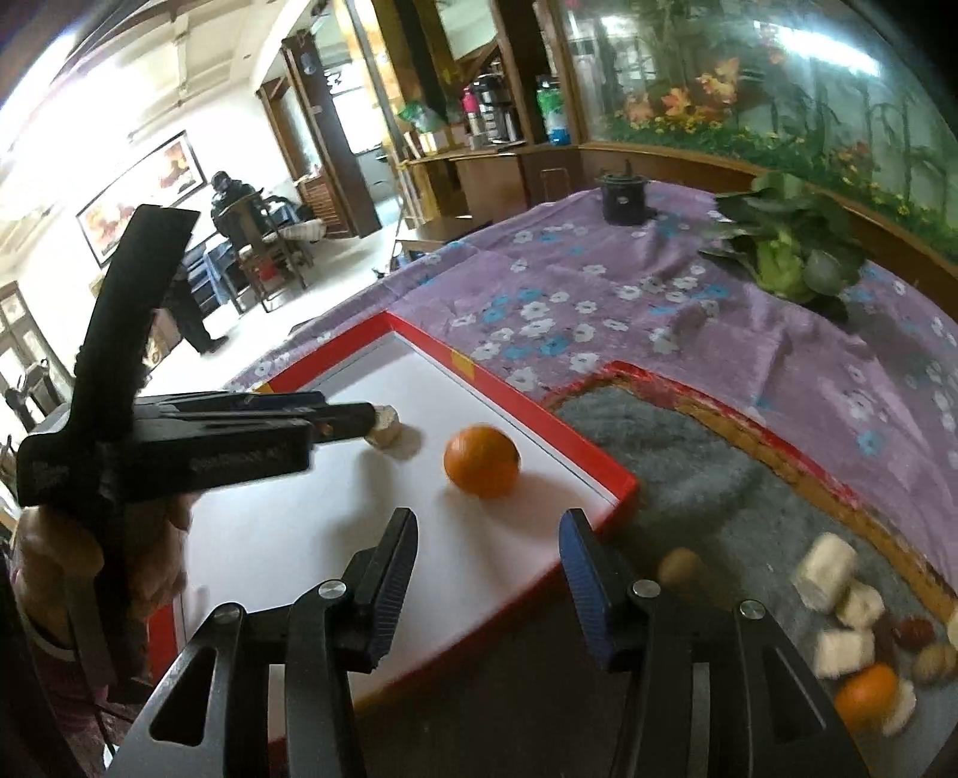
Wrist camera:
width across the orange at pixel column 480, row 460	36 mm
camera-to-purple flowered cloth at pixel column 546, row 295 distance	312 mm
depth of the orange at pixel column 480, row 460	165 mm
